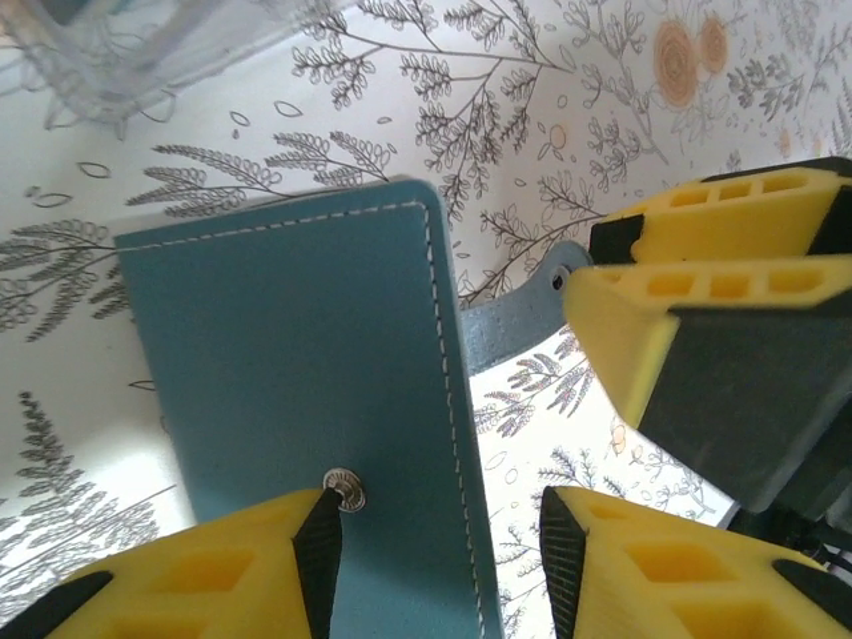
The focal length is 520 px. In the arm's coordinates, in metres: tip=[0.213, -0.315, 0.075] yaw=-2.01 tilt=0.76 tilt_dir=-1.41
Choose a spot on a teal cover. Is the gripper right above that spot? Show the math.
Teal cover: at (297, 322)
Spot straight below the gripper: (440, 510)
Gap right in the picture ~ -0.019 m
Gap up in the picture ~ 0.034 m
Picture right, in the arm's axes = (cos(yaw), sin(yaw)) = (cos(-2.01), sin(-2.01)) = (-0.425, -0.905)
Picture up, in the arm's axes = (-sin(yaw), cos(yaw)) = (0.905, -0.425)
Move = gap right * picture right + gap up * picture up = -0.019 * (-0.425, -0.905) + 0.034 * (0.905, -0.425) = (0.039, 0.003) m
Target = tip + move = (0.213, -0.315) + (0.039, 0.003) = (0.252, -0.312) m
Distance to move = sqrt(0.039**2 + 0.003**2) = 0.039 m
Lined up (within 0.02 m)? 0.039 >= 0.02, so no
